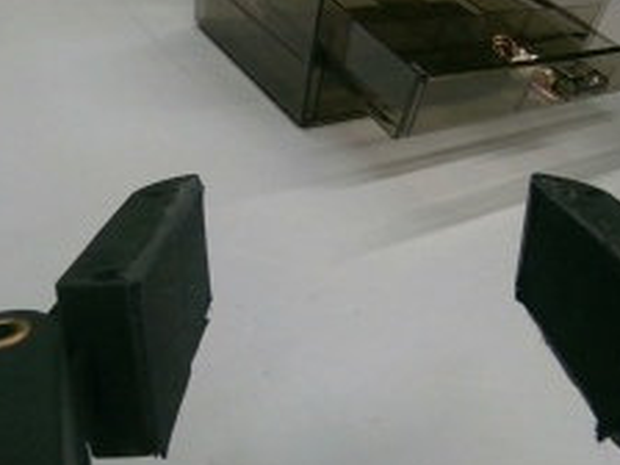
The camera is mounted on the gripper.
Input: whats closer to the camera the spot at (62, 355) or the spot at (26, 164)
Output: spot at (62, 355)
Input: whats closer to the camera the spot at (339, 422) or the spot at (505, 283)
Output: spot at (339, 422)
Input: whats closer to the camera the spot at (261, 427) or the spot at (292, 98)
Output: spot at (261, 427)
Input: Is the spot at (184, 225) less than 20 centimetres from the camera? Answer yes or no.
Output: Yes.
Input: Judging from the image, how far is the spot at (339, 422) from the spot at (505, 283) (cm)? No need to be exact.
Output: 11
